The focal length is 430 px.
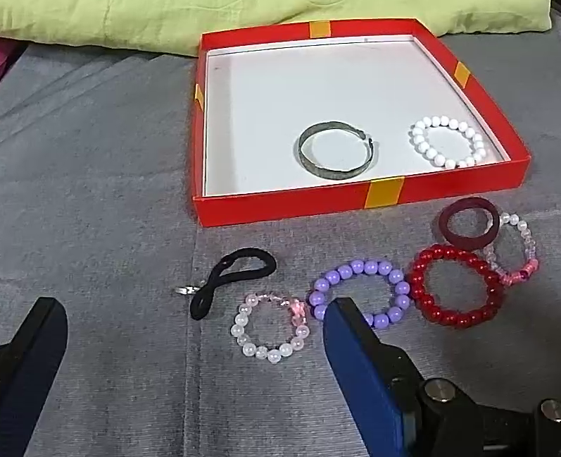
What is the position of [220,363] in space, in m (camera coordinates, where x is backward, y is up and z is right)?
(-0.242, -0.079, -0.033)

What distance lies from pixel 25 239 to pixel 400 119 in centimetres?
34.0

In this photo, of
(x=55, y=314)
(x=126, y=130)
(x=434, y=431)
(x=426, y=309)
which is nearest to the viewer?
(x=434, y=431)

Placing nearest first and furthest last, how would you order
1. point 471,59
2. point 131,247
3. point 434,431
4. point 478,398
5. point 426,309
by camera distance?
point 434,431 → point 478,398 → point 426,309 → point 131,247 → point 471,59

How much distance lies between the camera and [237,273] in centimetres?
27.7

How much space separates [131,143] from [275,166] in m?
0.14

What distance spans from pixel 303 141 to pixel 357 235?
103mm

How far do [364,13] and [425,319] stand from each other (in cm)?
39.5

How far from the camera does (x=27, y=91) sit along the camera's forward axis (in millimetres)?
449

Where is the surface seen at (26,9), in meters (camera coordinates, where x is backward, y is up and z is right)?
(-0.397, 0.260, -0.292)

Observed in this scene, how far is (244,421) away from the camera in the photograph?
0.22 m

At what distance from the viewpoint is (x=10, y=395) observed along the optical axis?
0.218 feet

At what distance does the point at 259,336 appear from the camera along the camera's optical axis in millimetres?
254

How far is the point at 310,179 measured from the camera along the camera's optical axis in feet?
1.09

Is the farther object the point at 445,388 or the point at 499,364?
the point at 499,364

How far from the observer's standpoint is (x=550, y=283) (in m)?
0.26

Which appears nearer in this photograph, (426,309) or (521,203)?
(426,309)

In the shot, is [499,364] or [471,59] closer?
[499,364]

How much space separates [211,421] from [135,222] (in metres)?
0.16

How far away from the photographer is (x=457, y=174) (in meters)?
0.30

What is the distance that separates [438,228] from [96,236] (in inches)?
9.97

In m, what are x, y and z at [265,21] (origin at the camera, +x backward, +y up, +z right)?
(-0.473, 0.244, -0.011)

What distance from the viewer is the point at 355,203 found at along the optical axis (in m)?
0.31
